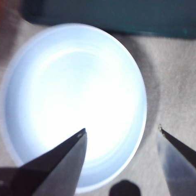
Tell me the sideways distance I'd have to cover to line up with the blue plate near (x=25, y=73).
5.6 inches left
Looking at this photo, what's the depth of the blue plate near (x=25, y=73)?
About 10.6 inches
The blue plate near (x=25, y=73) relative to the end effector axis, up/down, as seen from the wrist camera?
0.3 inches up
